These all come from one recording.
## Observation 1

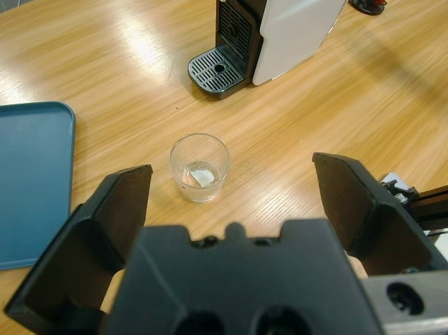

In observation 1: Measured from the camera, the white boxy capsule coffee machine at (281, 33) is 31.5 centimetres away.
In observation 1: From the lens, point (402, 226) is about 6.5 centimetres away.
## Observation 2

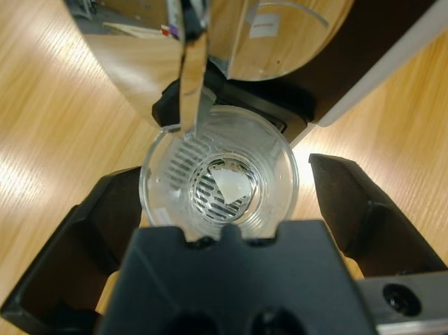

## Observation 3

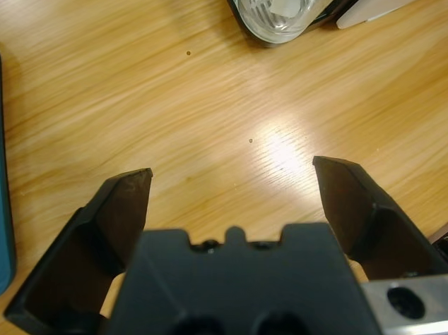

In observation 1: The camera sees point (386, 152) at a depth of 38.5 centimetres.
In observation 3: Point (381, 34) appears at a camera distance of 22.9 centimetres.
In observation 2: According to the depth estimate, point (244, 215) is 11.1 centimetres from the camera.
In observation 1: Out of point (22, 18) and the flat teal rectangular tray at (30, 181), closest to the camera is the flat teal rectangular tray at (30, 181).
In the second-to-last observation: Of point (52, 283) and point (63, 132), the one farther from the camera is point (63, 132).
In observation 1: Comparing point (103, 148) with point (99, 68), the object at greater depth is point (99, 68).
